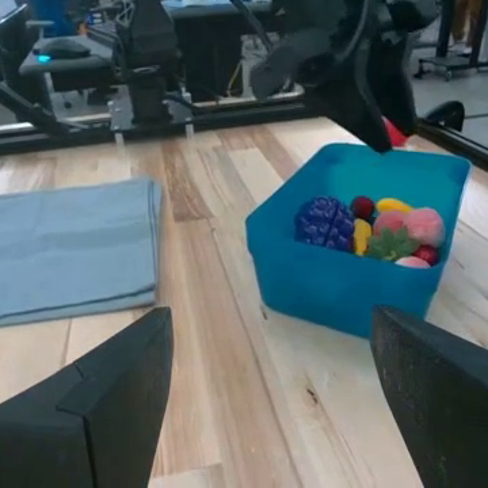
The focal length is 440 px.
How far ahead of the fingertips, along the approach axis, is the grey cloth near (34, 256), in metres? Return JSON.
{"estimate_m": 0.269}
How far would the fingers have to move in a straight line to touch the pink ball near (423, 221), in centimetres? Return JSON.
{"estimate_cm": 26.8}
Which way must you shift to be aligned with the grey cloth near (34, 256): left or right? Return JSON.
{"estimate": "left"}
